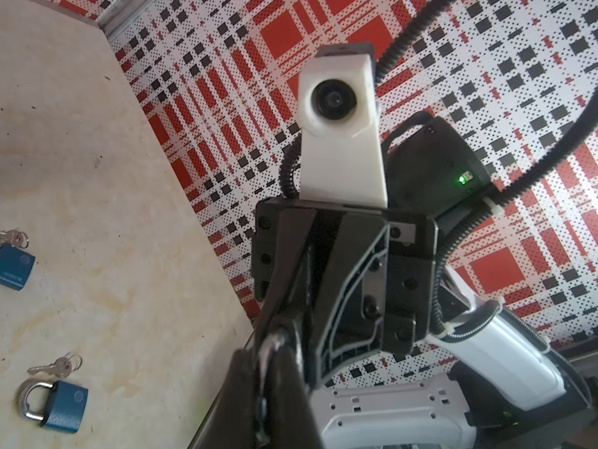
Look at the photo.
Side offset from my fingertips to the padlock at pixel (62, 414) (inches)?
7.5in to the left
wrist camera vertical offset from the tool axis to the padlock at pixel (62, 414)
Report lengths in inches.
9.5in down
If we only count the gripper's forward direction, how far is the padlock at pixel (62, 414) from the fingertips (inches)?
5.1in
